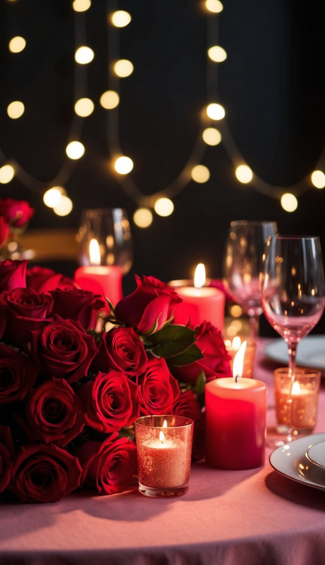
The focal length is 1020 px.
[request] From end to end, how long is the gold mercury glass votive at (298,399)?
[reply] Roughly 8.1 cm.
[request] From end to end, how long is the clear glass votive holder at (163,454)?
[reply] Roughly 8.2 cm.
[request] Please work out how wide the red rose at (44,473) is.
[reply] Roughly 7.0 cm.
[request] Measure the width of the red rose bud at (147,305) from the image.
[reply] Roughly 6.5 cm.
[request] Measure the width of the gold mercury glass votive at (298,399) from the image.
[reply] Roughly 5.3 cm.
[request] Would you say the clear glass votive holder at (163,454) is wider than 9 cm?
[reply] No.
